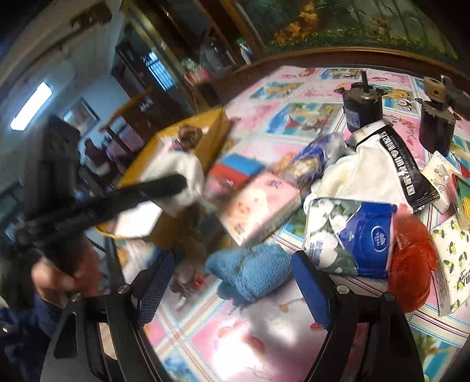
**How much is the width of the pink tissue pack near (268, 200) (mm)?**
76

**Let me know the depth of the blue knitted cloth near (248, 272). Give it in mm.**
118

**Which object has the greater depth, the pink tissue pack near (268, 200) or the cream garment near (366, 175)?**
pink tissue pack

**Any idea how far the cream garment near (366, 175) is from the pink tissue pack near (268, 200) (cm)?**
9

